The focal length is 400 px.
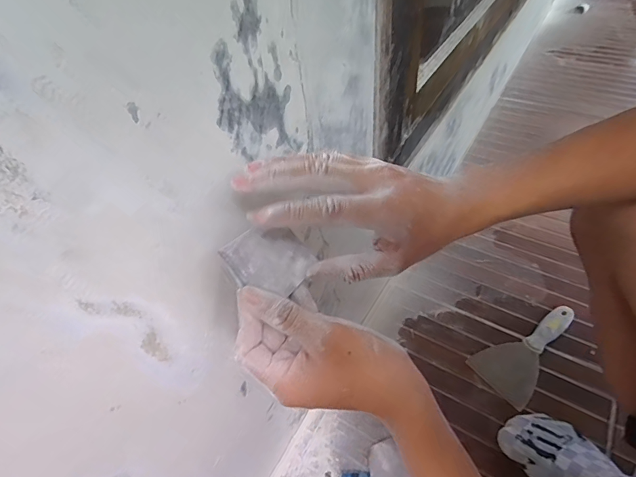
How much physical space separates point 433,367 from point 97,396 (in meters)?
0.55

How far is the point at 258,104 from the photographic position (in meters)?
0.28

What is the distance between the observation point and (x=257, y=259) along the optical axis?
0.28 meters

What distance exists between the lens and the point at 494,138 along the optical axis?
43.28 inches

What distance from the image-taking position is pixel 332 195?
0.813 ft

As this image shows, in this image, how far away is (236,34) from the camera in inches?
9.51

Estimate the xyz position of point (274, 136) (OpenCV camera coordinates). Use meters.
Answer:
(-0.034, -0.080, 0.309)

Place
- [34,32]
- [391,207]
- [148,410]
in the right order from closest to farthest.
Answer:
[34,32]
[391,207]
[148,410]

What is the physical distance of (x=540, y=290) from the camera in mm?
754

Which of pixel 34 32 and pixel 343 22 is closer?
pixel 34 32

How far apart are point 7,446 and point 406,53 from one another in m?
0.51

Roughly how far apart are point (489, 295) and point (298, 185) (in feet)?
2.04

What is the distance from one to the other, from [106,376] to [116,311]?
4.4 cm

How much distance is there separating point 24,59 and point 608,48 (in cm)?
180.3

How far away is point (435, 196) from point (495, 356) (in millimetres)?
501

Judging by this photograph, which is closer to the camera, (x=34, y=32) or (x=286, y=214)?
(x=34, y=32)

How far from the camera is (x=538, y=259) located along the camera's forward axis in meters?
0.81

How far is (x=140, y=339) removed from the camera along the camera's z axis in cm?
25.5

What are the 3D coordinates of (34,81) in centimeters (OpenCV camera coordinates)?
(-11.5, -6.4, 15.7)

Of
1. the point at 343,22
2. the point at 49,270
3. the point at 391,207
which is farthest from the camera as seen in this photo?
the point at 343,22

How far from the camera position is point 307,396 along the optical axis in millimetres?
249

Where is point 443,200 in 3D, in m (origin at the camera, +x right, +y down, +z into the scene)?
(0.087, -0.026, 0.278)

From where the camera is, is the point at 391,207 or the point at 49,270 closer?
the point at 49,270
